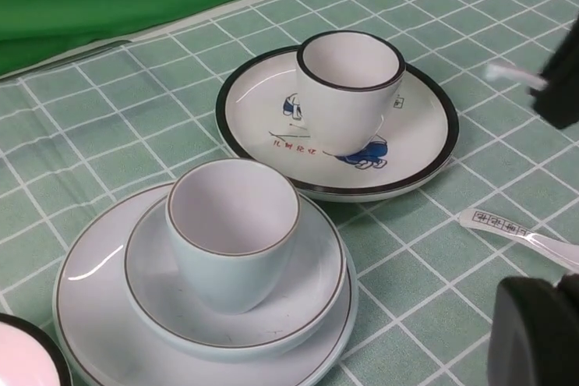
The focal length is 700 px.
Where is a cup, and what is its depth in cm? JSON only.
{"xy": [231, 205], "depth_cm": 40.8}
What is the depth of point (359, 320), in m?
0.436
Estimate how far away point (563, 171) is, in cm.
54.8
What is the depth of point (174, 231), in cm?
36.3
